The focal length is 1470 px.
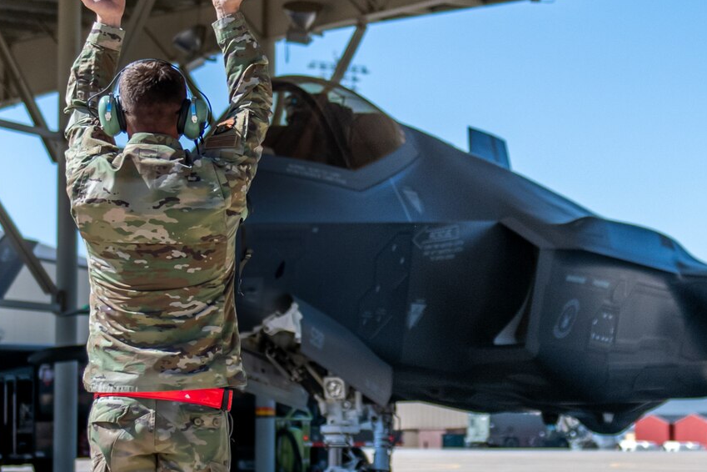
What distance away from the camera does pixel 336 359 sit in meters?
10.3

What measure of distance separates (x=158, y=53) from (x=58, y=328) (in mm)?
5763

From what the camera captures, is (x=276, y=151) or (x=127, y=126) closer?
(x=127, y=126)

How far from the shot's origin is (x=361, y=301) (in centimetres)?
1053

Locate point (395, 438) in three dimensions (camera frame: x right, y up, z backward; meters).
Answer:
(0.35, -1.67, -12.14)

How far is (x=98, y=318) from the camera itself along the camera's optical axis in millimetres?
4450

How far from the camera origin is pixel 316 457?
919 inches

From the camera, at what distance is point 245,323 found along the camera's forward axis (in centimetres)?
1014

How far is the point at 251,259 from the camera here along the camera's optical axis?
10.0 metres

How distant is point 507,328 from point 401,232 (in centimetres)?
145

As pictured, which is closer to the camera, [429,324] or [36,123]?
[429,324]

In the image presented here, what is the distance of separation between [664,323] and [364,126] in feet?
13.0

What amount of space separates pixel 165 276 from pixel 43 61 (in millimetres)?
21617

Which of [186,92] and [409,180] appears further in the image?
[409,180]

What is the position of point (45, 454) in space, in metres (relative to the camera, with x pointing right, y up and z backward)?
(-5.51, -3.91, -26.62)

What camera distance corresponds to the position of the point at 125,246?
4.34 metres

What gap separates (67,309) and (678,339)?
8.58m

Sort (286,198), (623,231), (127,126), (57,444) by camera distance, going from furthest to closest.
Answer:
(57,444), (623,231), (286,198), (127,126)

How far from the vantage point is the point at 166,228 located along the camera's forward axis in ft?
14.2

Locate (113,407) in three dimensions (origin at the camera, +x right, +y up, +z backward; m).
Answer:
(-0.69, -0.49, -4.25)

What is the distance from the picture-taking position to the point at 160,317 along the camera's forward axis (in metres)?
4.36

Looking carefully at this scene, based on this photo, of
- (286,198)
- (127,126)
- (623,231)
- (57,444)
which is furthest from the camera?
(57,444)

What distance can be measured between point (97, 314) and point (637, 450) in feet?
177
